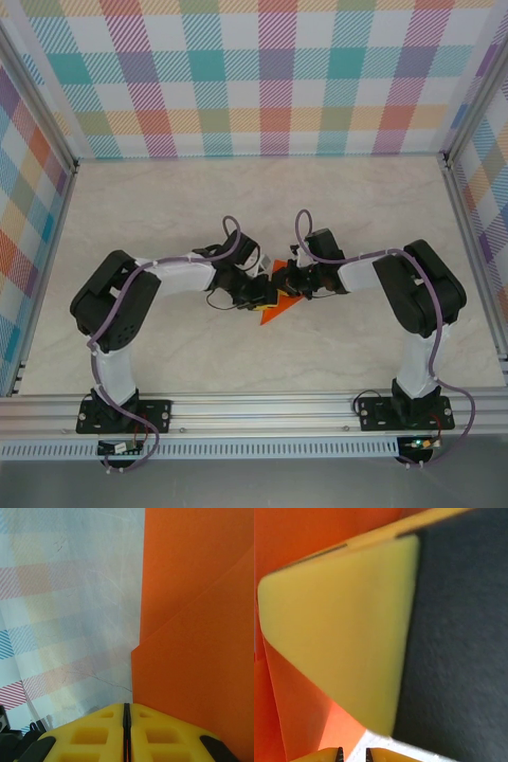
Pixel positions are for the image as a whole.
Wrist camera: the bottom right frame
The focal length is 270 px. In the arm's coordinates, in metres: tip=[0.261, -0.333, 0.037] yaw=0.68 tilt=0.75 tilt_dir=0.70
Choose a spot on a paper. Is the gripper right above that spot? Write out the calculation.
Paper: at (298, 699)
Where the gripper would land: (321, 734)
Offset right in the image: about -0.009 m
Offset up in the image: about 0.020 m
Image right, in the arm's axes = (cos(yaw), sin(yaw)) = (cos(0.68), sin(0.68)) = (0.778, 0.629)
Image up, in the arm's axes = (-sin(yaw), cos(yaw)) = (-0.629, 0.778)
Move = offset right * image right + offset up * image up = -0.009 * (0.778, 0.629) + 0.020 * (-0.629, 0.778) = (-0.020, 0.010) m
Target = tip + move = (0.261, -0.333) + (-0.020, 0.010) = (0.241, -0.323) m
Distance to move = sqrt((-0.020)^2 + 0.010^2) = 0.022 m
Lined up (within 0.02 m)? 0.022 >= 0.02, so no
